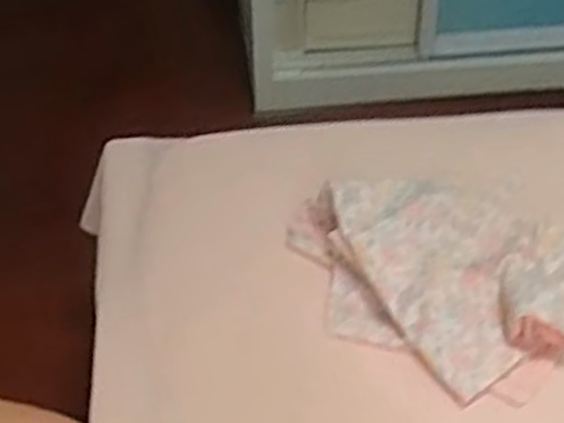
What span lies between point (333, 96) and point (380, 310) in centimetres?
99.8

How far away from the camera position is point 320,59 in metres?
1.863

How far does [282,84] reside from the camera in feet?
6.135

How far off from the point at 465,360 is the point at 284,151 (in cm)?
38.7

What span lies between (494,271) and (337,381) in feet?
0.700

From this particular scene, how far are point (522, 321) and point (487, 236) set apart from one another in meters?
0.105

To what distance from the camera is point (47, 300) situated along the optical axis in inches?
63.89

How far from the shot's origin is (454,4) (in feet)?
5.967

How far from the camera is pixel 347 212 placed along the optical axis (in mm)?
983

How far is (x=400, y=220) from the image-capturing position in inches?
38.24

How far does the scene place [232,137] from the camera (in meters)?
1.186

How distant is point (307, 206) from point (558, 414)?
0.360 metres

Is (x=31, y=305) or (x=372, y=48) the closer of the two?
(x=31, y=305)

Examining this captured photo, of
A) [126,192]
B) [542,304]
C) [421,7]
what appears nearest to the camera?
[542,304]

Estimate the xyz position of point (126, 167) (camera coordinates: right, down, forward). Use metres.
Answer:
(-0.210, -0.059, 1.176)

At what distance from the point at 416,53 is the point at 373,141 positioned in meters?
0.768

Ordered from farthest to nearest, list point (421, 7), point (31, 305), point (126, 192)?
point (421, 7)
point (31, 305)
point (126, 192)

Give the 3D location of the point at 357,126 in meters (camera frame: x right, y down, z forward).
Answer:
(0.106, -0.119, 1.205)

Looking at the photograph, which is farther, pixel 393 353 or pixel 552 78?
pixel 552 78

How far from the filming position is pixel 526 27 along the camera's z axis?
6.158 feet

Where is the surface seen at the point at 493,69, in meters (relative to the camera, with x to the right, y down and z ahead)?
(0.468, -0.315, 1.903)

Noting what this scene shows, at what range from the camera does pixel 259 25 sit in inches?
70.41

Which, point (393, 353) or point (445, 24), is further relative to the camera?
point (445, 24)
